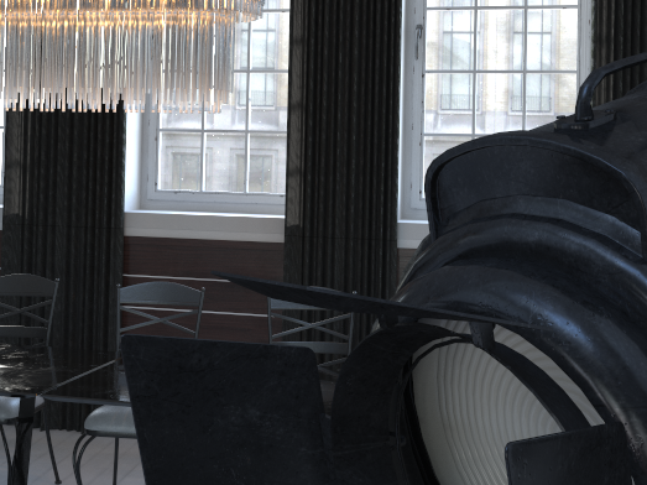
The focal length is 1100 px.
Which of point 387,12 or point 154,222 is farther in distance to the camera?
point 154,222

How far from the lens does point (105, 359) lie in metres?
4.43

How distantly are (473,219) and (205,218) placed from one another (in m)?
5.33

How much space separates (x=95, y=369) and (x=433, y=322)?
144 inches

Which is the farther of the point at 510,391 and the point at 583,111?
the point at 510,391

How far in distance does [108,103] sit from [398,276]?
2218 millimetres

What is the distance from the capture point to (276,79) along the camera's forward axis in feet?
20.2

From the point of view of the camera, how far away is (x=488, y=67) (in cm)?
590

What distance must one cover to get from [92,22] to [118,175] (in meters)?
2.09

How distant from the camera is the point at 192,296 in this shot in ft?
16.2

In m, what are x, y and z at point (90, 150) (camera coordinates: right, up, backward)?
(-1.28, 0.50, -5.95)

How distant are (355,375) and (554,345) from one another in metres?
0.14

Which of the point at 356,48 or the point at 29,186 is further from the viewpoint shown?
the point at 29,186

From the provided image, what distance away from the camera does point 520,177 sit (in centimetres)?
62

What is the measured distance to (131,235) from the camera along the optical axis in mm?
6029

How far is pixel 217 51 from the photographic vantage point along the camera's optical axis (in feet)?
12.8

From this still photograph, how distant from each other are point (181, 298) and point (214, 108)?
1243 mm

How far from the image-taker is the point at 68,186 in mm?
6024

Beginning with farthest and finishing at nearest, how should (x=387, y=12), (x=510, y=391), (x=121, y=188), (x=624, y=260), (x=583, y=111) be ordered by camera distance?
1. (x=121, y=188)
2. (x=387, y=12)
3. (x=510, y=391)
4. (x=583, y=111)
5. (x=624, y=260)

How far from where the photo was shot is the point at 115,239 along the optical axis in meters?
5.97

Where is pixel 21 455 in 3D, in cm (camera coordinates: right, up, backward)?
(-125, -88, -459)

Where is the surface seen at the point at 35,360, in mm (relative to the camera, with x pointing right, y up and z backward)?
(-1141, -466, -4356)

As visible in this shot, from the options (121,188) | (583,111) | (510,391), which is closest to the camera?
(583,111)
